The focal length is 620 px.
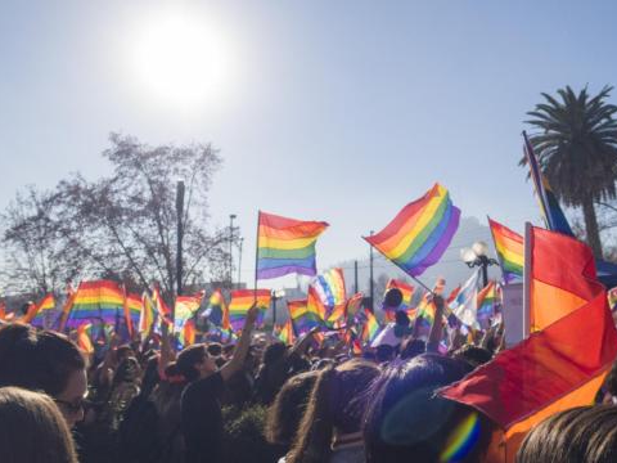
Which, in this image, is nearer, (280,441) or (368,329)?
(280,441)

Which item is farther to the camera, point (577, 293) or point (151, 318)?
point (151, 318)

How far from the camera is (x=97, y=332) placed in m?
16.9

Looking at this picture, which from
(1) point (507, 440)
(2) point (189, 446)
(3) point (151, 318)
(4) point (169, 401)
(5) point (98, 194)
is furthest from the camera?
(5) point (98, 194)

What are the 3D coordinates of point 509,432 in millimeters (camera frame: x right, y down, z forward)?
(871, 871, 2689)

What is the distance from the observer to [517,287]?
30.5 ft

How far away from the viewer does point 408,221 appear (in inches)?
309

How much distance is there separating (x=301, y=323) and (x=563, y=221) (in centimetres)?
988

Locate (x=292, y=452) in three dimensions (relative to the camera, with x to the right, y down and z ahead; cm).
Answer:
(-8, 107, 301)

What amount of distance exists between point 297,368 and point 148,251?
2200cm

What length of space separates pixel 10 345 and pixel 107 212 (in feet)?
88.0

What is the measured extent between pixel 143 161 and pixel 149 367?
23225 mm

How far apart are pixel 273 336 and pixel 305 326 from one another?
2288mm

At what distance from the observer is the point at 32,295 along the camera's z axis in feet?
100

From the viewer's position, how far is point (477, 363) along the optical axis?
4.96 meters

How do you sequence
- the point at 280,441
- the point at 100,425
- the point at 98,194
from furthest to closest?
the point at 98,194, the point at 100,425, the point at 280,441

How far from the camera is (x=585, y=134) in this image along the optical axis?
3212 centimetres

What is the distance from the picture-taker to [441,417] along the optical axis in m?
2.22

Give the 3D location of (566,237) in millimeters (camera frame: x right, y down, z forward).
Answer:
(1798, 40, 4336)

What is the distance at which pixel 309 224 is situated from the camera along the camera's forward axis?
388 inches

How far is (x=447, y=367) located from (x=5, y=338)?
219 centimetres

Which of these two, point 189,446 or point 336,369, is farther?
point 189,446

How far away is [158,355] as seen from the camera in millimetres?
7563
